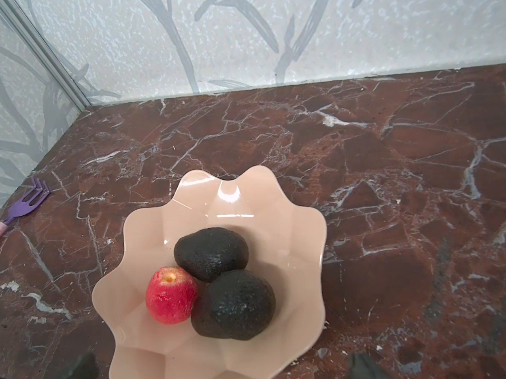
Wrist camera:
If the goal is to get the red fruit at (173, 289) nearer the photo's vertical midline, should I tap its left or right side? Left
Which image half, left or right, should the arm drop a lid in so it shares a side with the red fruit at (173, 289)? Left
